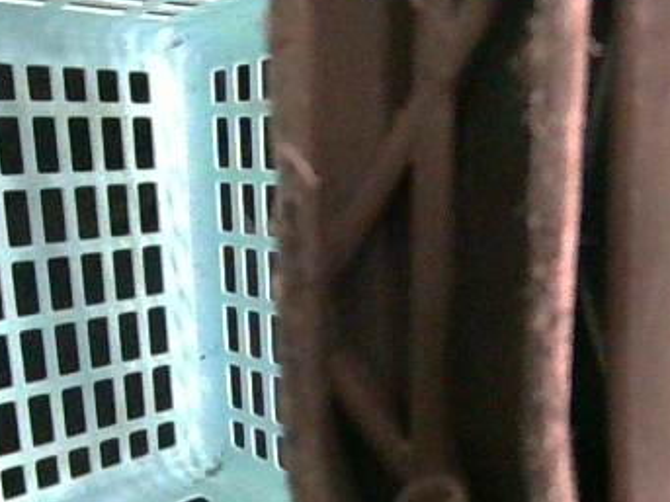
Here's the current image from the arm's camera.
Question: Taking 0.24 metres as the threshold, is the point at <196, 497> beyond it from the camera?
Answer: yes

